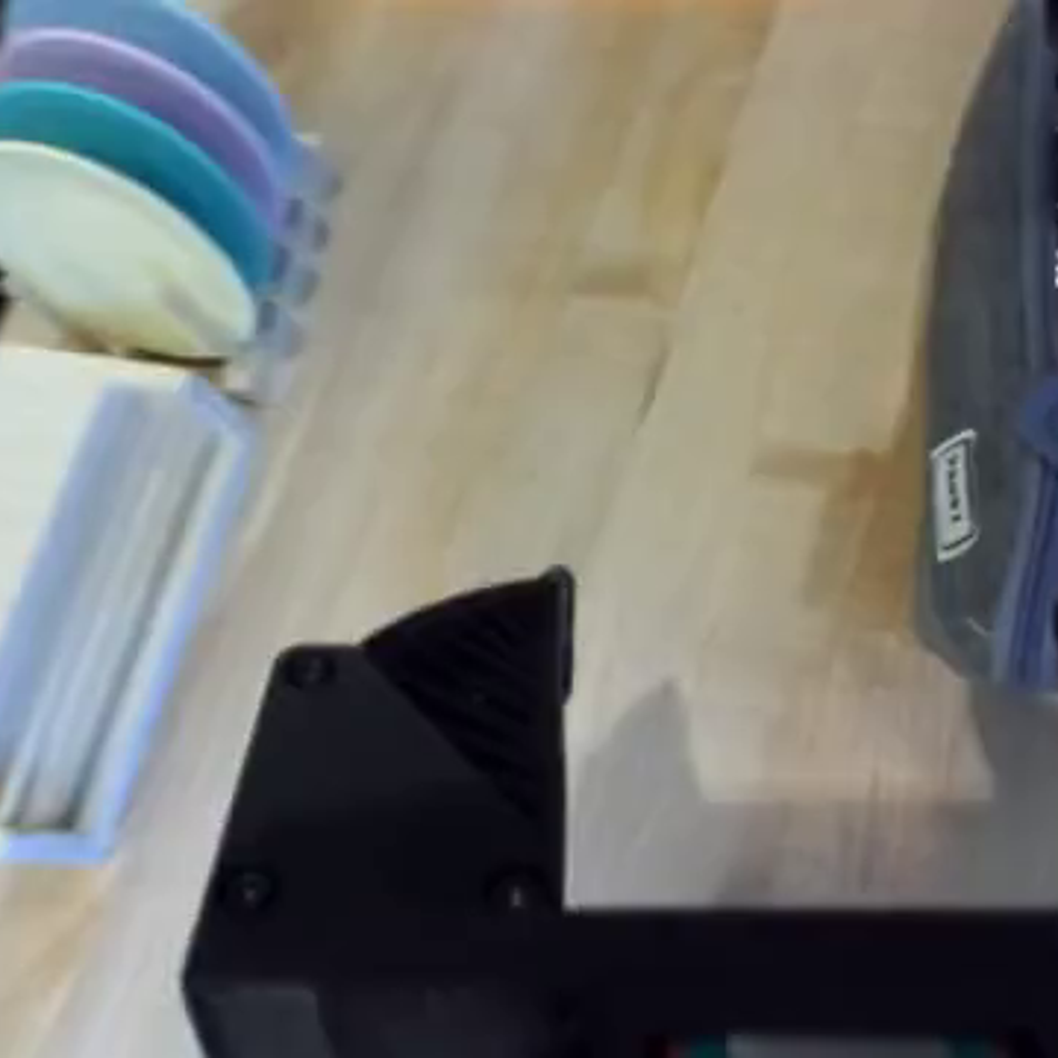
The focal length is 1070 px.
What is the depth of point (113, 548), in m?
0.415
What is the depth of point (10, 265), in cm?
43.1
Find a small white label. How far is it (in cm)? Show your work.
Location: (953, 456)
Opposite edges: (952, 439), (955, 557)
Size in pixels = √((955 - 952)² + (557 - 439)²) = 118 px
Actual size ≈ 3.6 cm
Depth = focal length · actual size / size in pixels = 1070 · 3.6 / 118 = 32.6 cm
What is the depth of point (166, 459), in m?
0.424
